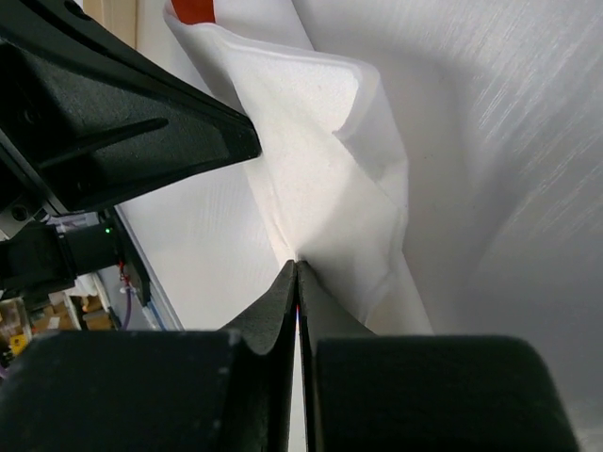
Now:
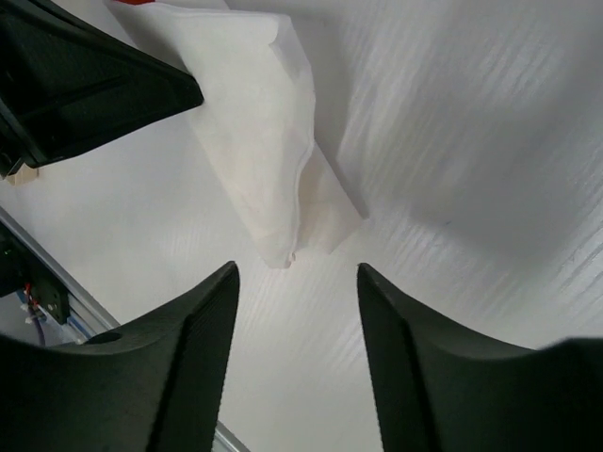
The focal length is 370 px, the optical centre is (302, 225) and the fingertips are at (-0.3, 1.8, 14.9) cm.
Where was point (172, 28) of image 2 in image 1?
[226, 60]
